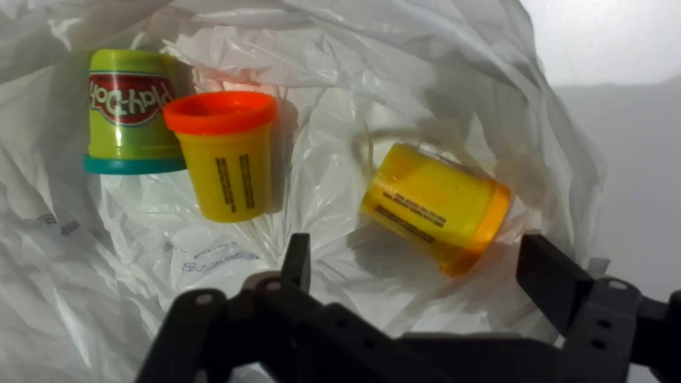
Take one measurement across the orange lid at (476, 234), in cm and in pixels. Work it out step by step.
True size ≈ 4.7 cm
Edges: (451, 276), (505, 187)
Size in pixels = √((505 − 451)² + (276 − 187)²) = 104 px
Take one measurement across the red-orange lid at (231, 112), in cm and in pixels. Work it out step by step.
True size ≈ 4.9 cm
Edges: (163, 114), (276, 111)
Size in pixels = √((276 − 163)² + (114 − 111)²) = 113 px
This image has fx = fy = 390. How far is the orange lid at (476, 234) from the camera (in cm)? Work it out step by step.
Depth = focal length × true size ÷ size in pixels = 390 × 4.7 ÷ 104 = 17.6 cm
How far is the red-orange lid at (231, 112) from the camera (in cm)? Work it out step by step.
Depth = focal length × true size ÷ size in pixels = 390 × 4.9 ÷ 113 = 16.9 cm
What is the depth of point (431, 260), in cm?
21.1
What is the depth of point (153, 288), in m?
0.253
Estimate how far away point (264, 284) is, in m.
0.115
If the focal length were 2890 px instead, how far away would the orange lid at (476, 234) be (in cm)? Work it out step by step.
Depth = focal length × true size ÷ size in pixels = 2890 × 4.7 ÷ 104 = 130.6 cm
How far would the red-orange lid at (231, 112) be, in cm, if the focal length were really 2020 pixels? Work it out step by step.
Depth = focal length × true size ÷ size in pixels = 2020 × 4.9 ÷ 113 = 87.6 cm
